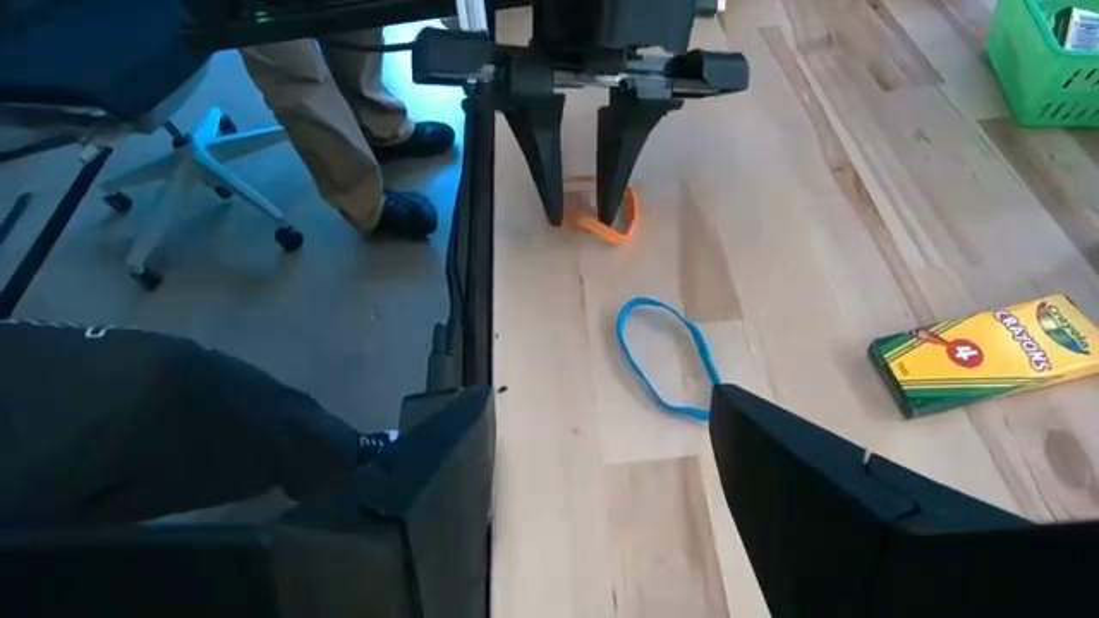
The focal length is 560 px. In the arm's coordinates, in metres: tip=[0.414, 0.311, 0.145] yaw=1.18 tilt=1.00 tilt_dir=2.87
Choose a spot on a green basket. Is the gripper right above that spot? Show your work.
Green basket: pixel (1048, 76)
Where the gripper would land: (649, 564)
Gap right in the image ≈ 0.254 m
Gap up in the image ≈ 0.252 m
Image right, in the arm's axes = (cos(yaw), sin(yaw)) = (cos(1.18), sin(1.18)) = (0.381, 0.925)
Image up, in the arm's axes = (-sin(yaw), cos(yaw)) = (-0.925, 0.381)
Move = gap right · image right + gap up · image up = 0.254 · (0.381, 0.925) + 0.252 · (-0.925, 0.381) = (-0.136, 0.331) m
Goal = tip + move = (0.414, 0.311) + (-0.136, 0.331) = (0.278, 0.642) m
Length of the move = √((-0.136)² + 0.331²) = 0.358 m
Lined up (within 0.02 m)? 0.358 ≥ 0.02, so no
